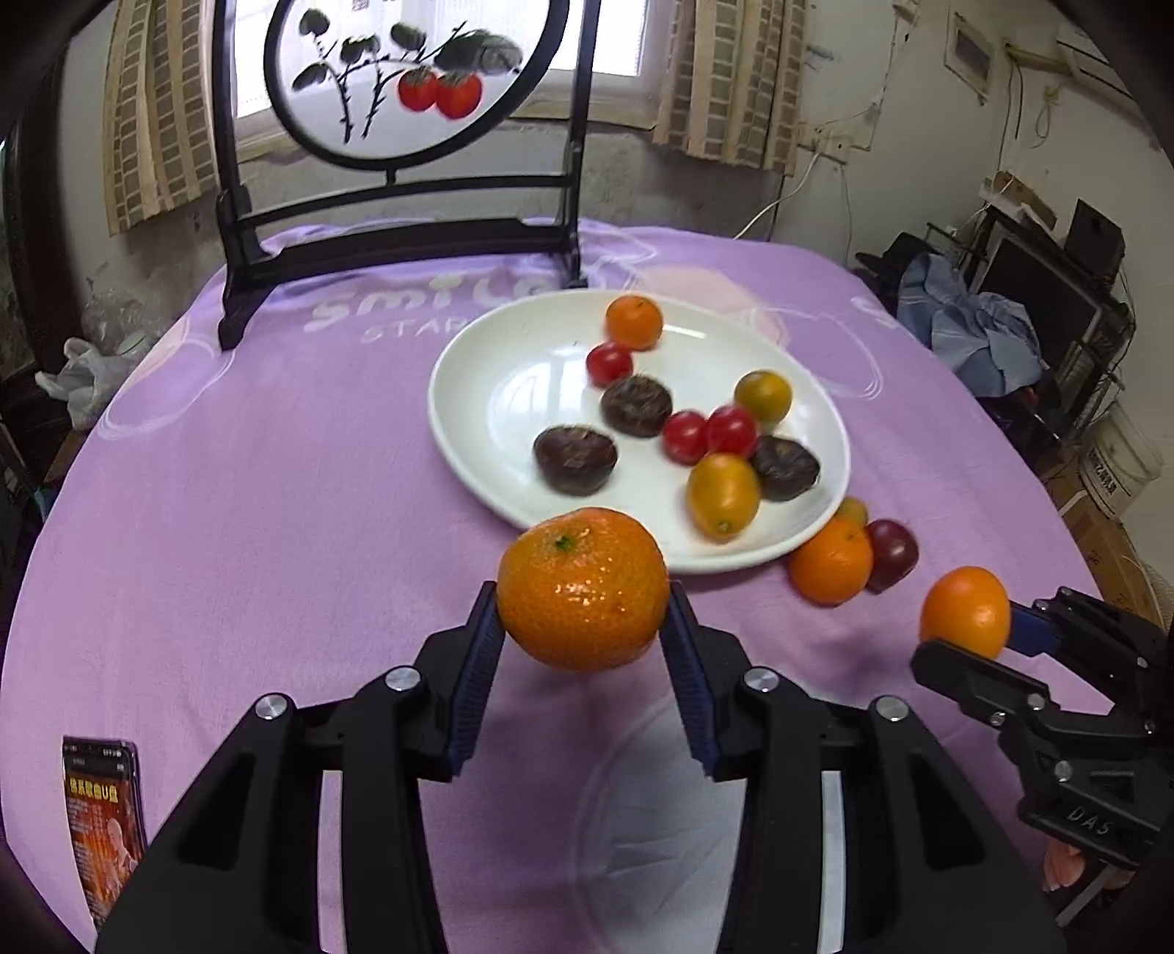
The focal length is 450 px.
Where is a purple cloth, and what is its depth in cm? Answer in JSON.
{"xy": [294, 478], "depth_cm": 22.5}
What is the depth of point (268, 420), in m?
0.252
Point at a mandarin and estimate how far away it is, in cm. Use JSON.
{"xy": [584, 589], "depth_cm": 9.7}
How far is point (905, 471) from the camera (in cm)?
27.7
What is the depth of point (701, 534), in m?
0.222
